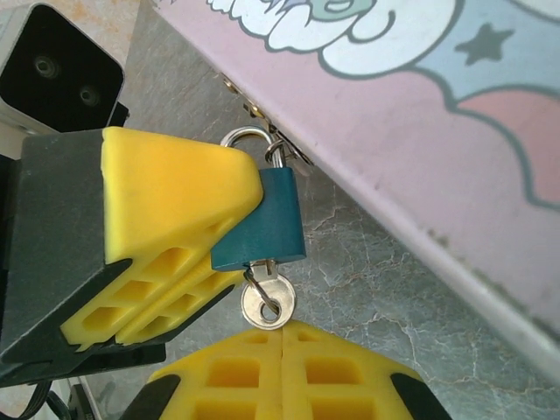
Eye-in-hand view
The padlock at column 263, row 223 vs the spot at pixel column 365, row 336, which is nearer the lens?
=> padlock at column 263, row 223
Depth reading at the spot at pixel column 63, row 213? [cm] Digits only.
=> 8.1
What distance separates the key at column 269, row 303 from the camera? [cm] Digits only.
=> 8.7
the camera and the spot at pixel column 277, row 215 less than 5 centimeters apart?
=> Nope.
Depth of the spot at pixel column 98, row 319 from the viewer? [cm] Digits only.
=> 8.8
how far is it the key at column 269, row 303 to the padlock at column 263, row 223
[cm] Digits only.
=> 2.0
